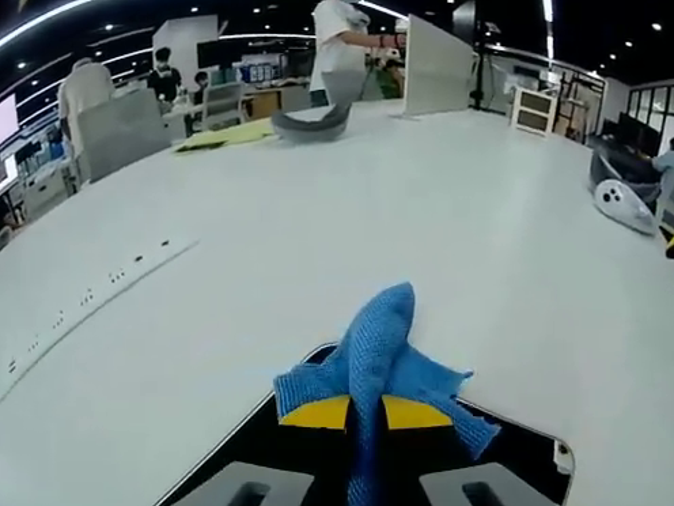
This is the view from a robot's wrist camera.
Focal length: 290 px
**Question:** Can you estimate how far the point at (443,310) is from the point at (502,476), in cm? Reply in plain English.
**Answer:** The distance is about 13.9cm.

**Question:** what is distance between the point at (287,99) and the point at (491,203)
Measure in cm. Reply in plain English.
**Answer:** About 465.4cm.

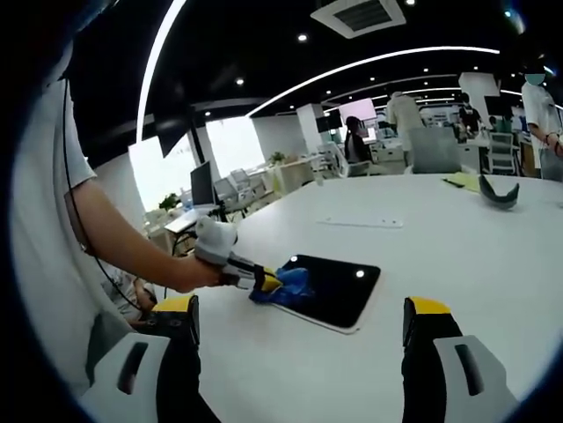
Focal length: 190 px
**Question:** Can you estimate how far the point at (273,216) is from the point at (372,271), in cm? Reply in plain English.
**Answer:** The distance is about 58.4cm.

**Question:** what is distance between the point at (385,85) and the point at (175,140)
Measure in cm. Reply in plain English.
**Answer:** About 610.4cm.

